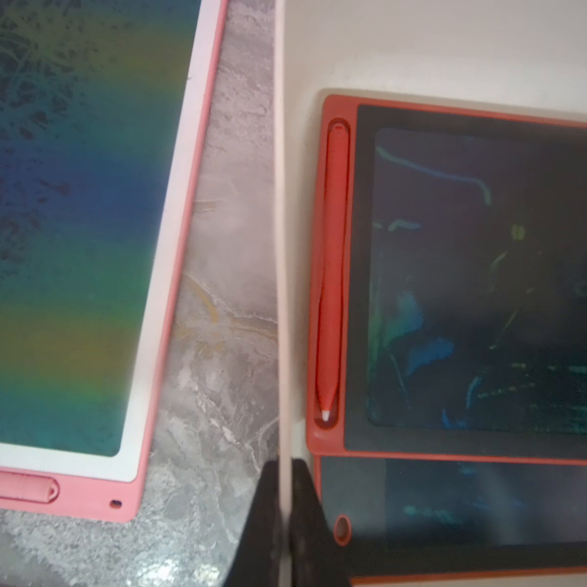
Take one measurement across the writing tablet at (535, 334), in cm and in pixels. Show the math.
Real size ~ 14.5 cm
Endpoints: (531, 462), (544, 119)
Size in the image = sqrt((544 - 531)**2 + (462 - 119)**2) = 343 px
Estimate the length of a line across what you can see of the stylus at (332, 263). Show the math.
Real size ~ 11.9 cm
Endpoints: (327, 421), (338, 121)
Size in the image = sqrt((338 - 327)**2 + (421 - 121)**2) = 300 px
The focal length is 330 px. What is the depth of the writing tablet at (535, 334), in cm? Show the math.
Distance from the camera = focal length * real size / size in the image = 330 * 14.5 / 343 = 14.0 cm
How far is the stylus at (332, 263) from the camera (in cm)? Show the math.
Distance from the camera = focal length * real size / size in the image = 330 * 11.9 / 300 = 13.1 cm
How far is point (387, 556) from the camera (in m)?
0.137
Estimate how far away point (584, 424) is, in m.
0.149
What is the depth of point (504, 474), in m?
0.146
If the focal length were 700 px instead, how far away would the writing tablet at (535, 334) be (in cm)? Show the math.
Distance from the camera = focal length * real size / size in the image = 700 * 14.5 / 343 = 29.6 cm
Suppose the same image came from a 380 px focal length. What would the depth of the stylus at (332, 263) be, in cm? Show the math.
Distance from the camera = focal length * real size / size in the image = 380 * 11.9 / 300 = 15.1 cm
